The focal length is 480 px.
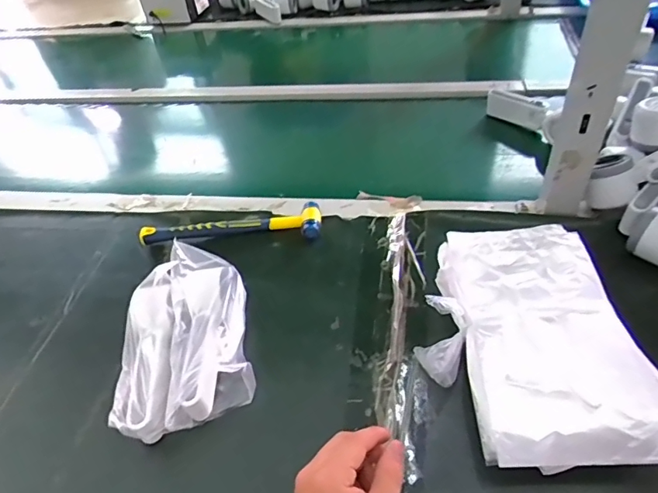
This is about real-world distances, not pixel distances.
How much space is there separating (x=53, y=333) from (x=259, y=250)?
259mm

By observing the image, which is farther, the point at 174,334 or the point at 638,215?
the point at 638,215

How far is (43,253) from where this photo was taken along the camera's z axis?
672mm

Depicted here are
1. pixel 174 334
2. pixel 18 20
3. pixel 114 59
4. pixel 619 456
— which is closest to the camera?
pixel 619 456

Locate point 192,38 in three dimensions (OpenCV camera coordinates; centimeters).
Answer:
(-35.5, -54.3, 125.5)

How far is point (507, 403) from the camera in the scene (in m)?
0.41

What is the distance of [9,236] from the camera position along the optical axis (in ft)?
2.31

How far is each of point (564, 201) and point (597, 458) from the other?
1.062 ft

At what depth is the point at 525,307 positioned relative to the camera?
1.514 ft

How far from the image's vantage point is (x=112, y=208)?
0.72m

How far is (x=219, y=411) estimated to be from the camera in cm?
48.3

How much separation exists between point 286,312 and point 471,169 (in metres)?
0.55

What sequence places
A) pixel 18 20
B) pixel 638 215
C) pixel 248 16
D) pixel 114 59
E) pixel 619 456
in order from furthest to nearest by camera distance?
pixel 114 59
pixel 18 20
pixel 248 16
pixel 638 215
pixel 619 456

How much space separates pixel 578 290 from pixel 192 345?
1.271ft

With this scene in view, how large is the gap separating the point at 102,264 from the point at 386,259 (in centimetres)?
37.9

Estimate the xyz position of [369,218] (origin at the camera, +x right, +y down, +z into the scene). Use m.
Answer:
(0.056, -0.038, 0.659)

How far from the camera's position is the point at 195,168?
2195 mm

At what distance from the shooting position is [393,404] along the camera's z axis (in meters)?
0.47

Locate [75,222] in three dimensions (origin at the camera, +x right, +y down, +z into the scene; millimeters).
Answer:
(-373, -35, 708)

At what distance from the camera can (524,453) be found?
0.39 metres

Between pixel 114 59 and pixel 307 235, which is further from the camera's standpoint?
pixel 114 59

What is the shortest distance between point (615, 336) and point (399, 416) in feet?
0.70

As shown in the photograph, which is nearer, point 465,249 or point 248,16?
point 465,249
